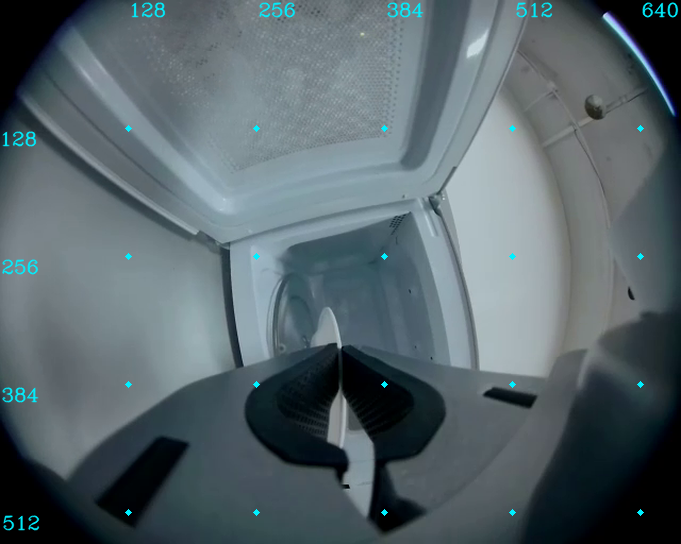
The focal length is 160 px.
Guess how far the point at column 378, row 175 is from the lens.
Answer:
about 114 millimetres
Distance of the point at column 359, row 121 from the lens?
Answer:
about 78 millimetres
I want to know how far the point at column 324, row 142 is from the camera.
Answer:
about 89 millimetres
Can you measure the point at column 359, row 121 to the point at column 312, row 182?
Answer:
about 54 millimetres
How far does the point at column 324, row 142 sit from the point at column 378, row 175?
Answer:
about 48 millimetres
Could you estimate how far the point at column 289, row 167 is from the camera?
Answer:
about 101 millimetres
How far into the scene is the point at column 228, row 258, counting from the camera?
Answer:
about 174 millimetres
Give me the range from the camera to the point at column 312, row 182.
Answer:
about 113 millimetres
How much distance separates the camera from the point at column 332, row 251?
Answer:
about 315 millimetres
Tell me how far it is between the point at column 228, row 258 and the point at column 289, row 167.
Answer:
about 138 millimetres
